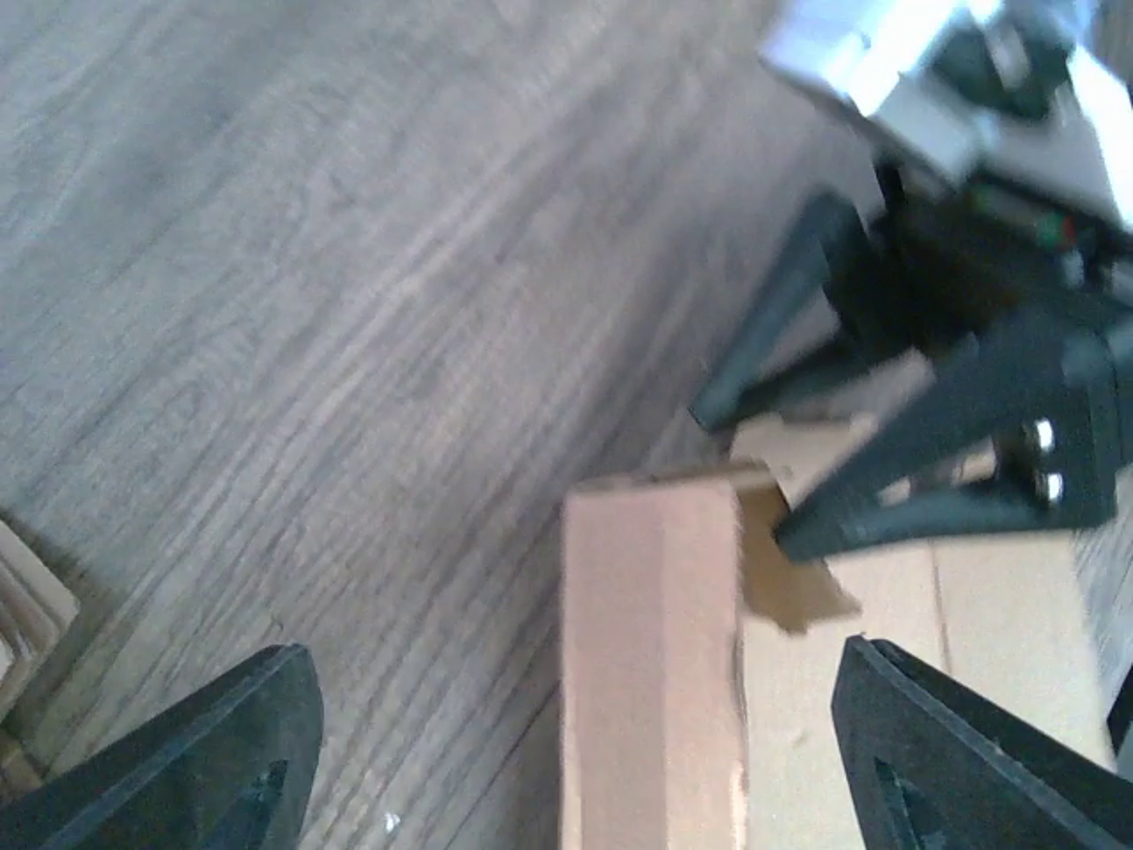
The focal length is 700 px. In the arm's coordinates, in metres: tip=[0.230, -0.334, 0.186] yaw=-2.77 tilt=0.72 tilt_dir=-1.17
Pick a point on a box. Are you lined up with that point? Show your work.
Box: at (701, 641)
Spot straight below the gripper: (586, 661)
Offset right in the image ~ 0.026 m
Offset up in the image ~ 0.004 m
Image right, in the arm's axes = (cos(yaw), sin(yaw)) = (cos(-2.77), sin(-2.77)) = (-0.932, -0.363)
Image up, in the arm's axes = (-sin(yaw), cos(yaw)) = (0.363, -0.932)
Move = offset right * image right + offset up * image up = 0.026 * (-0.932, -0.363) + 0.004 * (0.363, -0.932) = (-0.023, -0.013) m
Target = tip + move = (0.230, -0.334) + (-0.023, -0.013) = (0.207, -0.347) m
Distance to move = sqrt((-0.023)**2 + (-0.013)**2) = 0.026 m
Lined up (within 0.02 m)? 0.026 >= 0.02, so no
